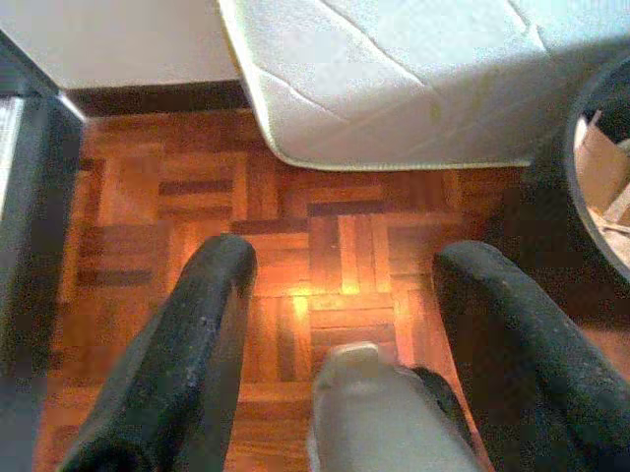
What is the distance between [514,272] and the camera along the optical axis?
0.078 m

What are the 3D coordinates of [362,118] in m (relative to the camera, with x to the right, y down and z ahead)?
(0.054, -0.143, 0.491)

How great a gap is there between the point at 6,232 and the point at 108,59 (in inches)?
11.16

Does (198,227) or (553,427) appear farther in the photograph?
(198,227)

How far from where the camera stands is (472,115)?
1.607 feet

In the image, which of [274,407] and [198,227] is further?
[198,227]

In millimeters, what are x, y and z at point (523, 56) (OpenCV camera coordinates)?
(201, -175, 390)

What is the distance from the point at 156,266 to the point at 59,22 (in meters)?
0.351

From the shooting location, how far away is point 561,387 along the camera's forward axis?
5.7cm

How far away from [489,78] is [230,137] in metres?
0.421

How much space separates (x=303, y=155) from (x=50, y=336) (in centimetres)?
47.3

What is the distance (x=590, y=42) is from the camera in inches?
14.76

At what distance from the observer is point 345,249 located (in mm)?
621

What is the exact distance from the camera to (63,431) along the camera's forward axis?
1.865 feet

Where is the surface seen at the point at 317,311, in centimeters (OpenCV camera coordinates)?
(-0.2, 11.5, 59.9)

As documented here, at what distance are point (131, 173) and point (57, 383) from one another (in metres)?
0.346

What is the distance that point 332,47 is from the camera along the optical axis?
1.213 ft

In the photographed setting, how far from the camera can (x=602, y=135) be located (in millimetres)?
461

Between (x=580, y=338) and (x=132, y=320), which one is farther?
(x=132, y=320)

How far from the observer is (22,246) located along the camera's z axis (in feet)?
1.864

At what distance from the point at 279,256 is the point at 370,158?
0.205 m

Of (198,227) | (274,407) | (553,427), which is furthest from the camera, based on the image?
(198,227)

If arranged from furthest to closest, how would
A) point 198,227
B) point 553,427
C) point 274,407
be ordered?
1. point 198,227
2. point 274,407
3. point 553,427
